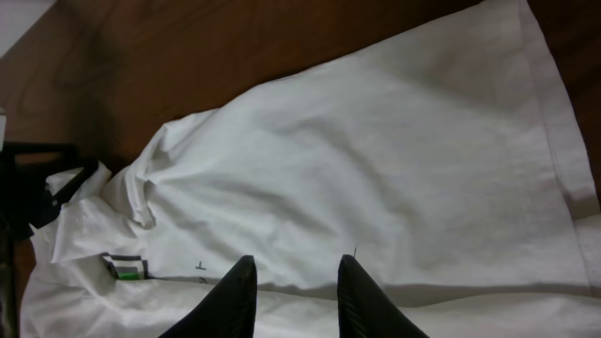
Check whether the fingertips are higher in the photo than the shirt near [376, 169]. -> No.
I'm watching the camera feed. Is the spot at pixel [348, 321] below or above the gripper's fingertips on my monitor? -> The spot at pixel [348, 321] appears below the gripper's fingertips in the picture.
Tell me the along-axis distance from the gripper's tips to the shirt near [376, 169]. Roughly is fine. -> Approximately 13 centimetres.
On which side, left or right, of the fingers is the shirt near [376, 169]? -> Looks like right.
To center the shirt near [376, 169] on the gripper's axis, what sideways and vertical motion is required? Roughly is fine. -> Go 6 centimetres to the right and 2 centimetres down.
